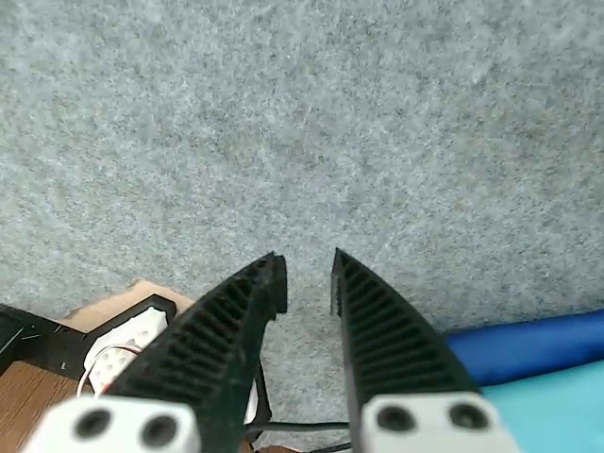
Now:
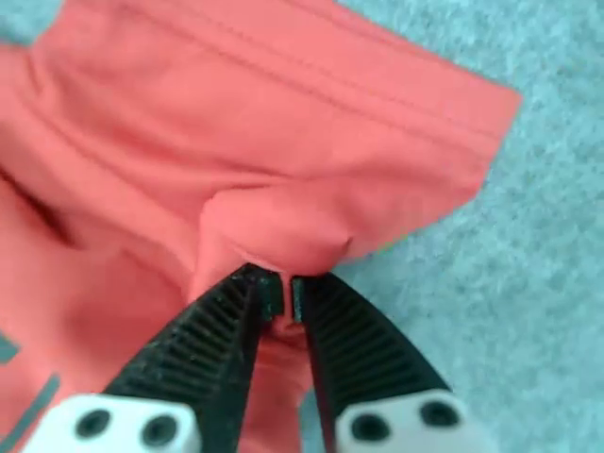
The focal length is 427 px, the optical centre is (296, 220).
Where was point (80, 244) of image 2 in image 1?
out of view
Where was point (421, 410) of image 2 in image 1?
on the gripper
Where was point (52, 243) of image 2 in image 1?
out of view
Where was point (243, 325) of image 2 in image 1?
on the gripper
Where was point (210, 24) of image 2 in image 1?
out of view
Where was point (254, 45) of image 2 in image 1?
out of view
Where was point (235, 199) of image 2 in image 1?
out of view
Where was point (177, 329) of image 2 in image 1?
on the gripper
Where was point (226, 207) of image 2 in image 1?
out of view
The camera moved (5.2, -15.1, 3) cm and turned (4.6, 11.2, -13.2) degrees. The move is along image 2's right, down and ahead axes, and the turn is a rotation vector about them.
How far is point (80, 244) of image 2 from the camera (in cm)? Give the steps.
Same point in image 1: out of view, so can't triangulate
Estimated depth ≈ 13.1 cm
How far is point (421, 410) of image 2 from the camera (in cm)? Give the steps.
Same point in image 1: it moves with the camera, so can't triangulate
Estimated depth ≈ 7.6 cm
